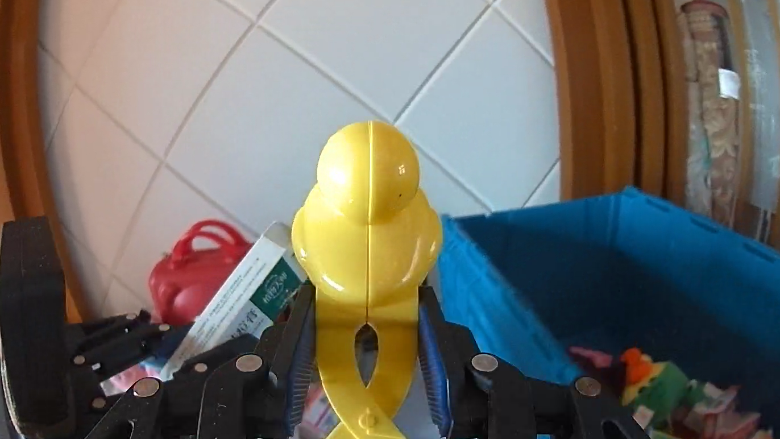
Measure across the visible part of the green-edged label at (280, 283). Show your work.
Actual size ≈ 3.2 cm
Edges: (261, 310), (292, 269)
Apparent size = sqrt((292 - 261)^2 + (310 - 269)^2) = 51 px
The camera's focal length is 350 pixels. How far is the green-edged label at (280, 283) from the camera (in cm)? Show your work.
Distance from the camera = focal length * actual size / apparent size = 350 * 3.2 / 51 = 22.0 cm
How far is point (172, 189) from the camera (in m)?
0.808
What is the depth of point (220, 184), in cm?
81.7
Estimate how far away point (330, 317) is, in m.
0.104
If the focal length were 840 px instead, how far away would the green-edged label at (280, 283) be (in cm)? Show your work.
Distance from the camera = focal length * actual size / apparent size = 840 * 3.2 / 51 = 52.7 cm
